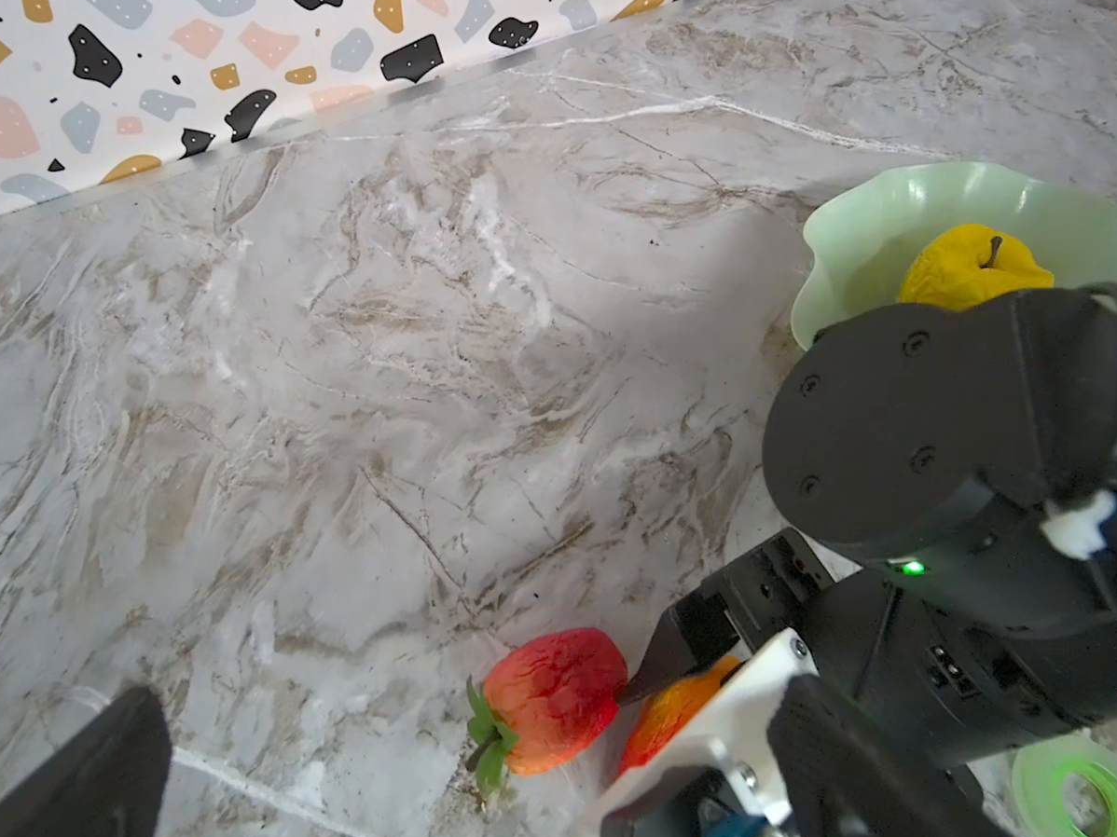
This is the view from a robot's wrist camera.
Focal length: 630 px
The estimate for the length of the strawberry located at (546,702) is 7.7 cm.
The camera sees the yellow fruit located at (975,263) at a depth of 34.9 cm.
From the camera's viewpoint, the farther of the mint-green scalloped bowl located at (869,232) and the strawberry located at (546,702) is the mint-green scalloped bowl.
